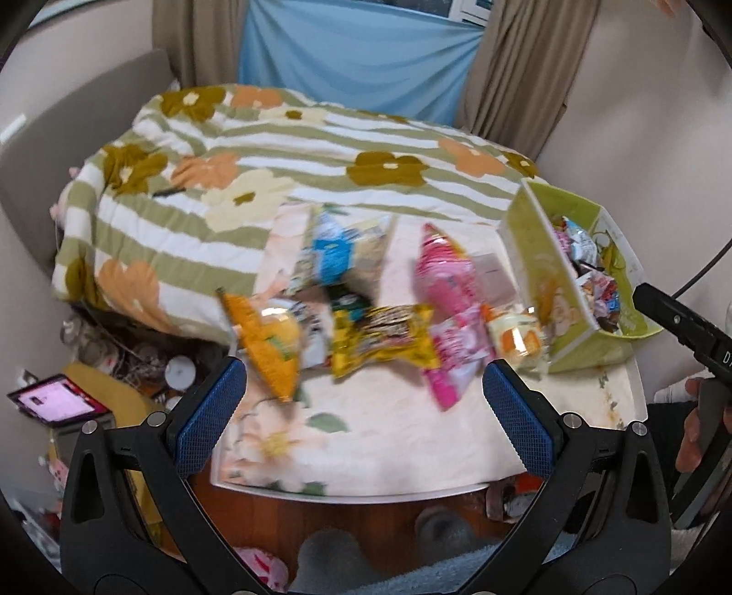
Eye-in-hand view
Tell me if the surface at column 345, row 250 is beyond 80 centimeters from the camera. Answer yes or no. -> no
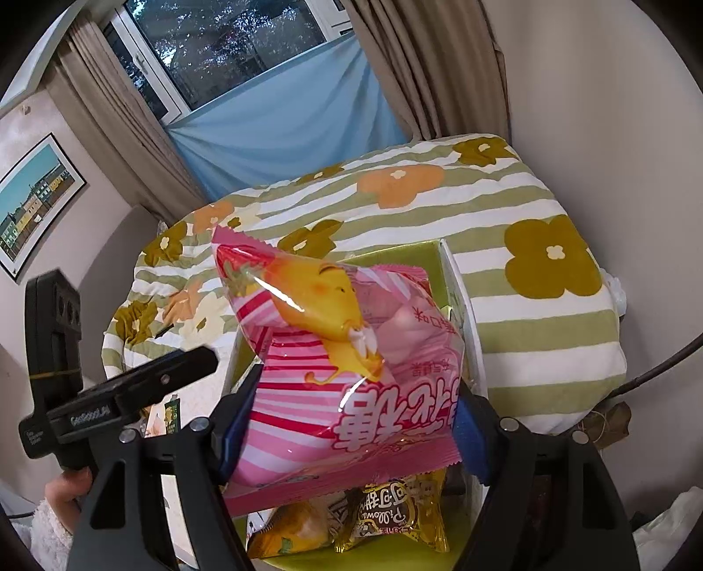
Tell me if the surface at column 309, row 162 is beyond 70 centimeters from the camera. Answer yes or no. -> yes
